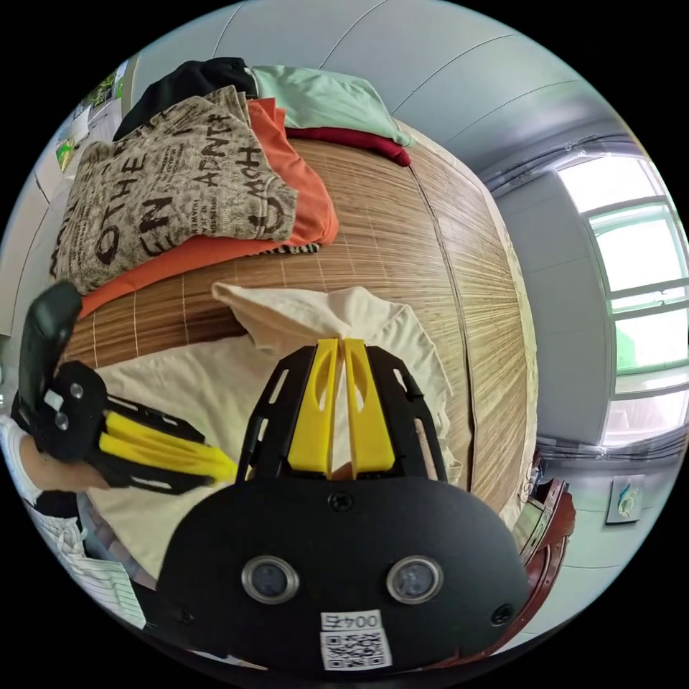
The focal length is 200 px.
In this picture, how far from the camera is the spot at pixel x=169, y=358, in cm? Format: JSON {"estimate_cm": 16.9}
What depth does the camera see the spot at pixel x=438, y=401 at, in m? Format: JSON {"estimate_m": 0.354}
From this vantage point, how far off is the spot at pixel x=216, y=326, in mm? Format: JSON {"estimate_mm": 203}
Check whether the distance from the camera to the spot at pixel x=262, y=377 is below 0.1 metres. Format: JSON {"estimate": false}
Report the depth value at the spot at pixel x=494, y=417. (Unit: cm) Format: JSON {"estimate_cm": 52.3}
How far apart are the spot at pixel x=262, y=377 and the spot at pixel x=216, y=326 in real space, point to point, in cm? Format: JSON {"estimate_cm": 8.1}
